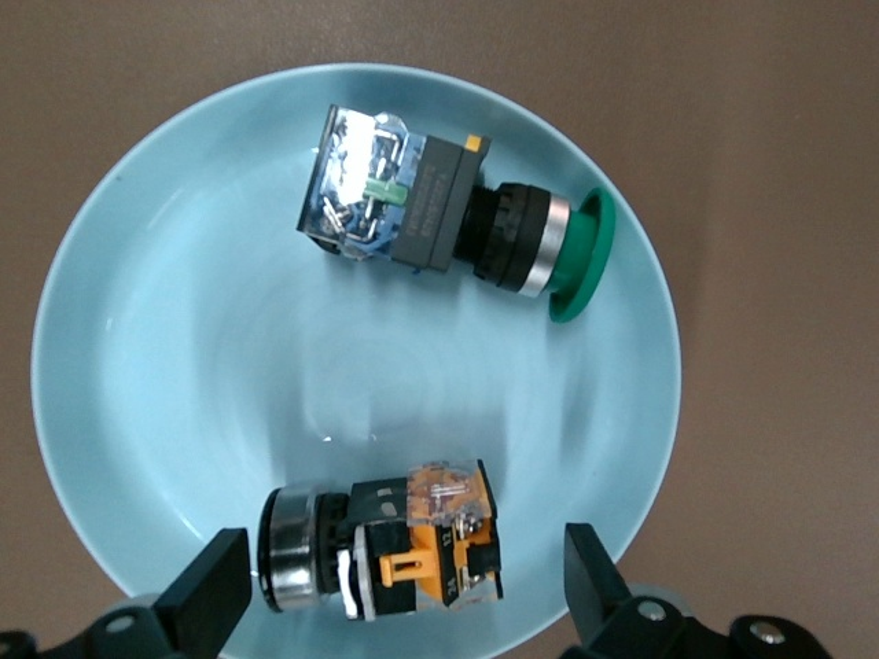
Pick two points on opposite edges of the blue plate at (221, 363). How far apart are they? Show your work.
Real span ≈ 18.1 cm
Opposite edges: (33, 361), (679, 361)
Apparent span = 679 − 33 = 646 px
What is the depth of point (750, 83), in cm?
16.5
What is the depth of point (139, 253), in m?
0.154
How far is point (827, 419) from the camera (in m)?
0.186
